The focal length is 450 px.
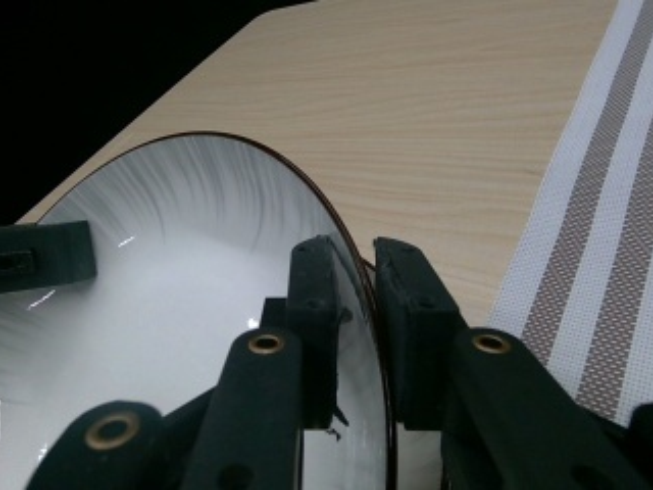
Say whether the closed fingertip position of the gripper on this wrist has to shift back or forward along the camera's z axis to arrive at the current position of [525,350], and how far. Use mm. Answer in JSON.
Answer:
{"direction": "back", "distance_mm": 44}

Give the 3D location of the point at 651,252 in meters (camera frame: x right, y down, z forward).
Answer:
(0.128, 0.003, 0.177)

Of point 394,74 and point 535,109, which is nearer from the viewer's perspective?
point 535,109

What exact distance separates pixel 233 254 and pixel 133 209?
0.154 ft

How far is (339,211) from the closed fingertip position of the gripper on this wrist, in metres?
0.153

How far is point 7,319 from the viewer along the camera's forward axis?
0.580ft

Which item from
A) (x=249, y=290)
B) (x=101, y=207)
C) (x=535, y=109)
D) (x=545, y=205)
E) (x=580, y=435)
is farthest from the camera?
(x=535, y=109)

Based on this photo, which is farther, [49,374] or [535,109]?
[535,109]

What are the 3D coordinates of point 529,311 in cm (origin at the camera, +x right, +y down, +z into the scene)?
(8.0, 2.6, 17.8)

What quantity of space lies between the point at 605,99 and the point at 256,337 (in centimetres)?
25.9

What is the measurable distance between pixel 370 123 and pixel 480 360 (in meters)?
0.271

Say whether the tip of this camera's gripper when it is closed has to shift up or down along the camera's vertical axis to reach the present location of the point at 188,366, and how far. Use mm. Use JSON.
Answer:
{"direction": "down", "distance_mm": 38}

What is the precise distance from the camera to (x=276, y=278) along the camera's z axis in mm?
142

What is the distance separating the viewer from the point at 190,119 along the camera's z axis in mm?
451

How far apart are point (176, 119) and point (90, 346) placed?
1.129 ft

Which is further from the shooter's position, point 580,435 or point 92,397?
point 92,397

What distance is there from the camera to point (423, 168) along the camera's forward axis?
0.262 m

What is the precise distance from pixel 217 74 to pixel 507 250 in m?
0.428

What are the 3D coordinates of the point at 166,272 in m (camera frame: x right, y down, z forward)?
(-0.062, 0.011, 0.171)

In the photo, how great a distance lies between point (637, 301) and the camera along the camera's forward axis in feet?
0.544

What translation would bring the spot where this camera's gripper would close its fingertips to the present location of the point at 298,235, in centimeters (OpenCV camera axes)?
(-1.4, -0.9, 1.9)

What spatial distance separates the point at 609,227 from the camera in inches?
7.52

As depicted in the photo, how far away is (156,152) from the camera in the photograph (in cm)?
16.2

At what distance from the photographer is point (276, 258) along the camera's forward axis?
142mm

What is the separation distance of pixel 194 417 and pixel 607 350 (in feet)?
0.495

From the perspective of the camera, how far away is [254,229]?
0.149 metres

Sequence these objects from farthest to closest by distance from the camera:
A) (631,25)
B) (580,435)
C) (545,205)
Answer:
(631,25)
(545,205)
(580,435)
